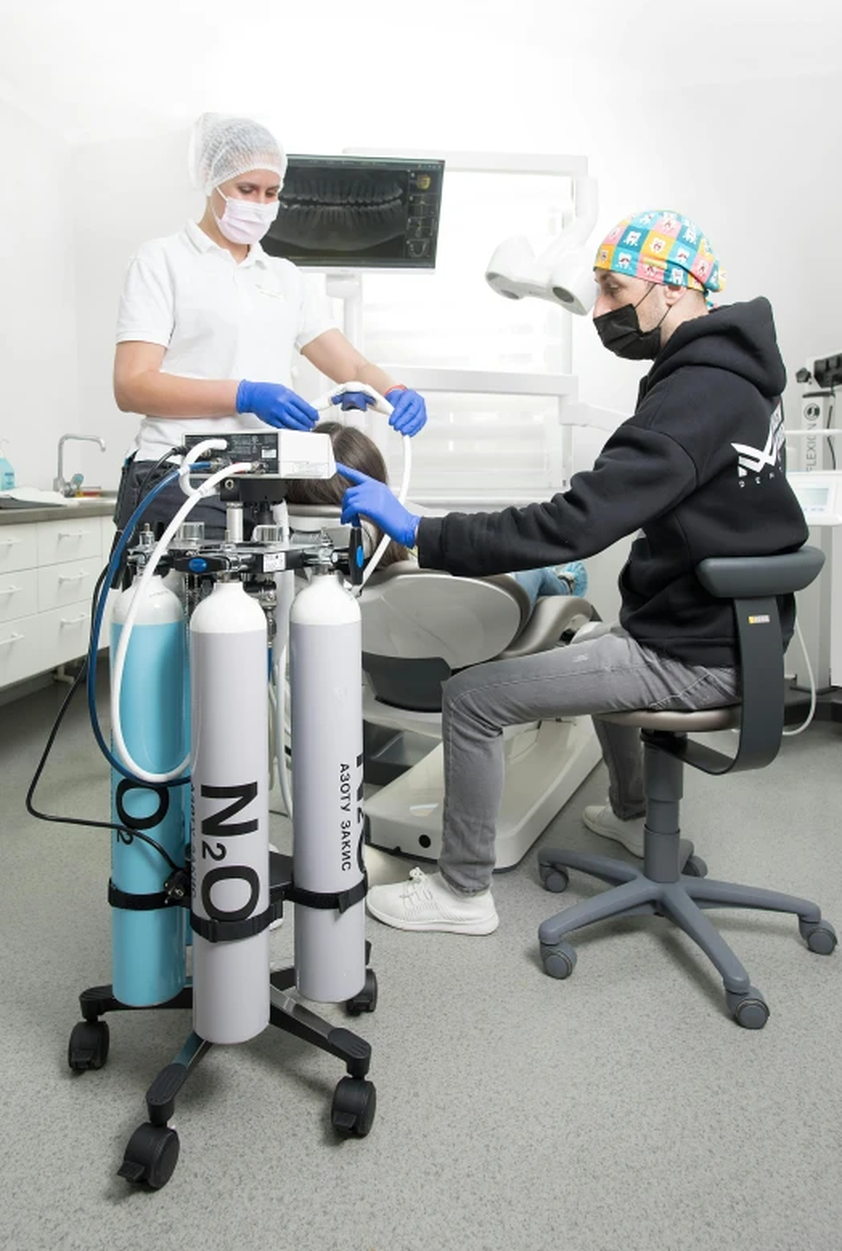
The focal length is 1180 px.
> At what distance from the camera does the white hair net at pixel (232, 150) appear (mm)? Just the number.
2684
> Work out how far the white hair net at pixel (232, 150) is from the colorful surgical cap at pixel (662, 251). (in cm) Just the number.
100.2
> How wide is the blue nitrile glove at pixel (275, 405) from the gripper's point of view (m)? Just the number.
0.081
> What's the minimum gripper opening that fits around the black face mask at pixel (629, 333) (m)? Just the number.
0.179
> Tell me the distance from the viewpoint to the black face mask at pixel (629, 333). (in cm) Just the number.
263.4
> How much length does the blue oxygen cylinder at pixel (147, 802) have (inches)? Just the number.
29.4
